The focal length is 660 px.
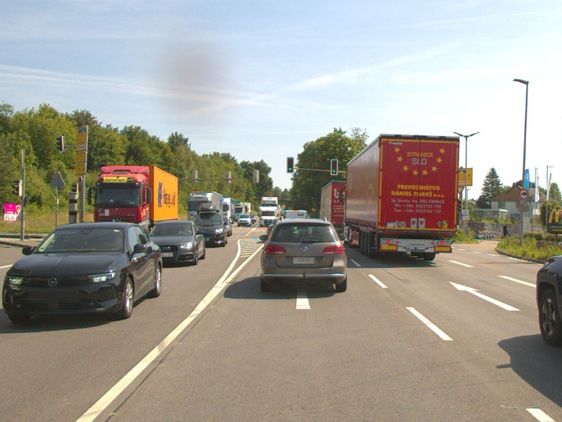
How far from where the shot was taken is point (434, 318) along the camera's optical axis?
10.1m

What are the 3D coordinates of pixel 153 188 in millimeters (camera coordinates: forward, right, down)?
(35221, -6672, -1092)

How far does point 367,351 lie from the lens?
299 inches

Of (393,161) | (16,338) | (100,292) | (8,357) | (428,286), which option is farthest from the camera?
(393,161)

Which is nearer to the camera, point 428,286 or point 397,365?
point 397,365

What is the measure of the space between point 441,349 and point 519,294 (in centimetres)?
626

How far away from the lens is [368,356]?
7.39 m

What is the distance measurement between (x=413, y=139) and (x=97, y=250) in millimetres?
12397

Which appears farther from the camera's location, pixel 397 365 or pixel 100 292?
pixel 100 292

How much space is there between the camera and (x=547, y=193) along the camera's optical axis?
71.5 meters

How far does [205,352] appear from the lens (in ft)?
24.9

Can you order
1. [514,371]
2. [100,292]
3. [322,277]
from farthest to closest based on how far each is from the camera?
1. [322,277]
2. [100,292]
3. [514,371]

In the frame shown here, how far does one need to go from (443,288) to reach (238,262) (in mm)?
9248

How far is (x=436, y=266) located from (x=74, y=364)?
15.0 m

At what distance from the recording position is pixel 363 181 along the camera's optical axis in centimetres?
2601

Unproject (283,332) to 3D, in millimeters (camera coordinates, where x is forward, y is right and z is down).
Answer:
(8886, 39, 1555)

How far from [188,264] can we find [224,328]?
42.8ft

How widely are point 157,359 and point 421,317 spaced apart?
447cm

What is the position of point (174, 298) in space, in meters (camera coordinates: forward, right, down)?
(12.70, -2.02, 1.59)

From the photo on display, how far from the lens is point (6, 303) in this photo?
12.9 meters

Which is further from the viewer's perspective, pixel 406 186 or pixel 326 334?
pixel 406 186

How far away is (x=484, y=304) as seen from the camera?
1153 cm

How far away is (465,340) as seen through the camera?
8237 mm
